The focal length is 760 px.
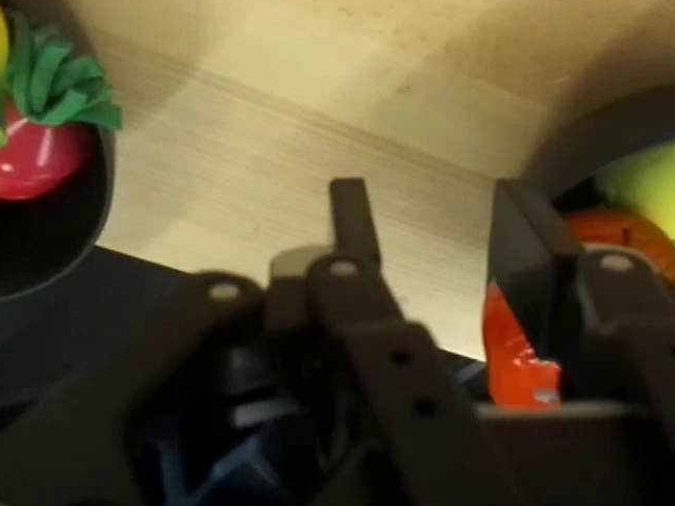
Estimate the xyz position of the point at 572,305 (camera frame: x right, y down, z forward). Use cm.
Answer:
(3.9, 0.9, 12.8)

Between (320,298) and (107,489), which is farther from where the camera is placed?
(320,298)

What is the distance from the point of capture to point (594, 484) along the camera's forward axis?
0.281 feet

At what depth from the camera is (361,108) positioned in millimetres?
324

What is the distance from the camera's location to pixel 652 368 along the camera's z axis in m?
0.094

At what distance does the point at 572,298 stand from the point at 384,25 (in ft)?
0.648

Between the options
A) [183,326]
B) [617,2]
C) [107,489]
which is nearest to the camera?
[107,489]

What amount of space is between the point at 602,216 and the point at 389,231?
10.3 cm

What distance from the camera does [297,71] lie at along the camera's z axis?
1.029ft

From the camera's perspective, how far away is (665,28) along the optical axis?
29.6 centimetres

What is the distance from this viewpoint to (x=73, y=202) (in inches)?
12.47

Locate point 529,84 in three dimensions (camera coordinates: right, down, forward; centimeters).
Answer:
(7.9, -6.9, 31.4)

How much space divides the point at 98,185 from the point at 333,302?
0.211 m

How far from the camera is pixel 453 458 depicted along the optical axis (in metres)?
0.079

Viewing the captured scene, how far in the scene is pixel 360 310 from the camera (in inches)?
4.35

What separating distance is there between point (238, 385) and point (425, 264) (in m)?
0.271

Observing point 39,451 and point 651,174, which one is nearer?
point 39,451

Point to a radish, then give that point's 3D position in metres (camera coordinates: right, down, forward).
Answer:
[22,153], at (-0.122, -0.038, 0.290)
